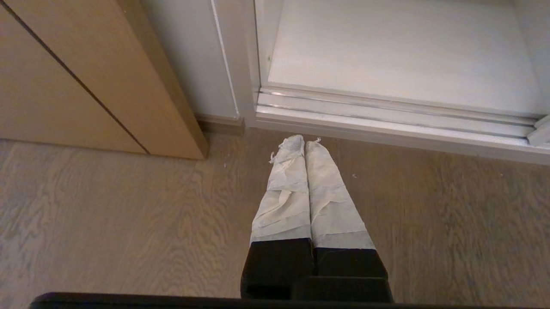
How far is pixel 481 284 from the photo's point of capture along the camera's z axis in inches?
26.35

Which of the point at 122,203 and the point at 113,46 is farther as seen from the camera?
the point at 122,203

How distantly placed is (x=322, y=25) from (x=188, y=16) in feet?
1.848

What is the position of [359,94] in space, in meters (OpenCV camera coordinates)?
(0.242, -0.186, 0.805)

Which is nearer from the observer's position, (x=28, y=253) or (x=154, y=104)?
(x=154, y=104)

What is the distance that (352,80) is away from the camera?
2.702ft

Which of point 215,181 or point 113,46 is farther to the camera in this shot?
point 215,181

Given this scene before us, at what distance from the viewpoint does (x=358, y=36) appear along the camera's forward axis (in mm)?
896

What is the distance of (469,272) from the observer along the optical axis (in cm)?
68.0

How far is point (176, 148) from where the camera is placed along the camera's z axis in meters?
0.715

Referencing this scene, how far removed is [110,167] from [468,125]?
1.010 m

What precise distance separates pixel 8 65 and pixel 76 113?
145 millimetres

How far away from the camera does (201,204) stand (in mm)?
743

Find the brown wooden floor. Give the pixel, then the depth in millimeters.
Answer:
[108,222], 722 millimeters

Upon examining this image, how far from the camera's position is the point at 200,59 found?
22.67 inches

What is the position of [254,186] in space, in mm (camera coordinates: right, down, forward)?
(-60, 78, 764)

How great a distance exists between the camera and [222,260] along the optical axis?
687 millimetres

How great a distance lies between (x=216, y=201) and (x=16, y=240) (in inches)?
20.42

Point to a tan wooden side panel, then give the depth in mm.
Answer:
[86, 68], 456 mm
